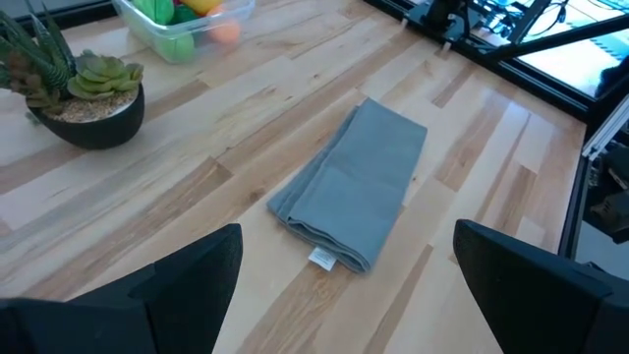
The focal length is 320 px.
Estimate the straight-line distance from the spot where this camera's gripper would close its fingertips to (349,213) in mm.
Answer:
242

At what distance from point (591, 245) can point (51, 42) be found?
66.6 centimetres

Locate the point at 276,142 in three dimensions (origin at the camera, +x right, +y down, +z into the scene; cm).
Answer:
(-5.4, -5.0, 41.8)

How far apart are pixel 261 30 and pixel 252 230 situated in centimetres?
39.9

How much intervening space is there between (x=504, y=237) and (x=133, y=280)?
0.094 m

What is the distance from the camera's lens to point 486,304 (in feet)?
0.292

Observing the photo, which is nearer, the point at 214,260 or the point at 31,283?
the point at 214,260

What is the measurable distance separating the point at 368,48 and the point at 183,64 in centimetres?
33.6

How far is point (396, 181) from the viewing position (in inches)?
15.80

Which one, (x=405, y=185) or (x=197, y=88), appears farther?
(x=197, y=88)

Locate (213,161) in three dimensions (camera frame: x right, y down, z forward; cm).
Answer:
(-12.4, -2.2, 37.9)

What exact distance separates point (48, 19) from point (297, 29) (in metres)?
0.388

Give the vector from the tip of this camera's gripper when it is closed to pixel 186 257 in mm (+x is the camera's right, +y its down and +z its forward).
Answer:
(-43, 0, -31)

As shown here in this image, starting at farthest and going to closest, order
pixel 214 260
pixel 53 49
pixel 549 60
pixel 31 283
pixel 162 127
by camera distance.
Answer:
pixel 549 60
pixel 162 127
pixel 53 49
pixel 31 283
pixel 214 260

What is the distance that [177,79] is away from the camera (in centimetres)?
45.1

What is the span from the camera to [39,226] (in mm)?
295

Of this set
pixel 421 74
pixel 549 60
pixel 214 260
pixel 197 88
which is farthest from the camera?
pixel 549 60

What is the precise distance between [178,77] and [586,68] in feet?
2.811

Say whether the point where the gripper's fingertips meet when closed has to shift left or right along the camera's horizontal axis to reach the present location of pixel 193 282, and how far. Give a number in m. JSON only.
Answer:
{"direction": "left", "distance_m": 0.039}

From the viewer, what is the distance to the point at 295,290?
0.308 m

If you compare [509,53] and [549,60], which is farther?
[549,60]

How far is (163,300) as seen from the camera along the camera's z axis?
0.210 feet

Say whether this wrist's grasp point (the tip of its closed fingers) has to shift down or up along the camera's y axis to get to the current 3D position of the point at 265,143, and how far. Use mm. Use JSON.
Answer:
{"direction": "up", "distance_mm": 67}

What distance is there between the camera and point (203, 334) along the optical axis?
80 mm

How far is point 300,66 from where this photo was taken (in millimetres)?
528

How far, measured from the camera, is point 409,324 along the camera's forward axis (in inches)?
12.23

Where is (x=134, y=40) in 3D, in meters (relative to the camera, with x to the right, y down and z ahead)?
(-0.279, -0.213, 0.480)
